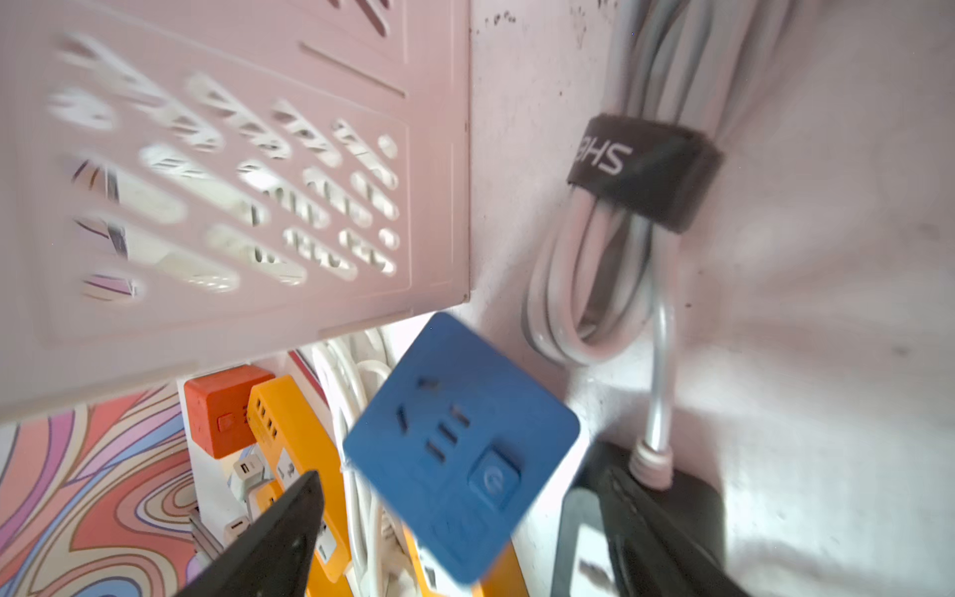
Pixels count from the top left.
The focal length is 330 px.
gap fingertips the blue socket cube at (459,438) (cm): 3.0
